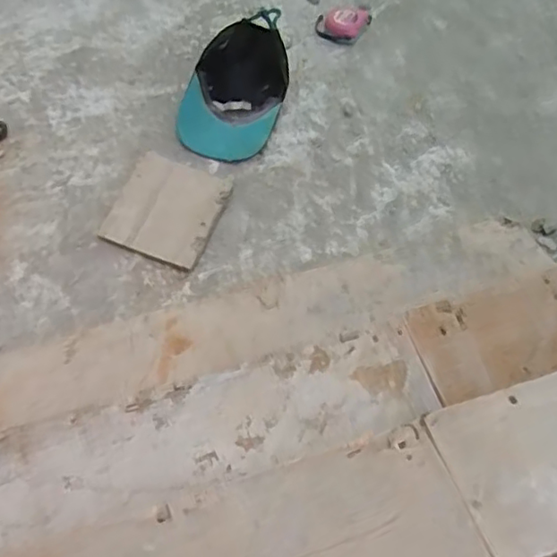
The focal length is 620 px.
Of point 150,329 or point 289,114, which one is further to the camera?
point 289,114

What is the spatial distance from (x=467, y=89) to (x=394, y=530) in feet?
3.320

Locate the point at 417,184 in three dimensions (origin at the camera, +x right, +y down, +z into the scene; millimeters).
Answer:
(253, -172, 1155)

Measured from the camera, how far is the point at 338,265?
3.351ft

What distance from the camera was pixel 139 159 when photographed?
110.9 cm

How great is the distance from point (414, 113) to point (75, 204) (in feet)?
2.250

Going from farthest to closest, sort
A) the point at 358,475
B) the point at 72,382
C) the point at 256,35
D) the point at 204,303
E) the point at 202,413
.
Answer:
the point at 256,35
the point at 204,303
the point at 72,382
the point at 202,413
the point at 358,475

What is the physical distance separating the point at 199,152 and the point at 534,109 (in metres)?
0.700

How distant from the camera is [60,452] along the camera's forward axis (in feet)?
1.983

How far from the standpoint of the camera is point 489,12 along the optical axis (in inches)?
57.89

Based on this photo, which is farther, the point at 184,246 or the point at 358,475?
the point at 184,246

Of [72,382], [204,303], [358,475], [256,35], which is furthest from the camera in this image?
[256,35]

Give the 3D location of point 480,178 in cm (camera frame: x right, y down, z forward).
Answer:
(37.3, -18.7, 118.1)

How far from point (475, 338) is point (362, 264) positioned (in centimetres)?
34.1

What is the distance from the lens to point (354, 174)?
1157 millimetres

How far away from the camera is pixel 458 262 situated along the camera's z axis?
3.358ft

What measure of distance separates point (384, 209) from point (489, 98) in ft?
1.305

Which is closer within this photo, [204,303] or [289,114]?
[204,303]

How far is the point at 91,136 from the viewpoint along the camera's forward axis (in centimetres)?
113.3

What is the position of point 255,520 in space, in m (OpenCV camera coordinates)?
(-0.020, 0.205, 0.541)

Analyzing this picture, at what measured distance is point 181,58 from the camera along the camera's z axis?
4.163 ft

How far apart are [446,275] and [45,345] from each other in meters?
0.624

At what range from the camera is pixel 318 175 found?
1141mm
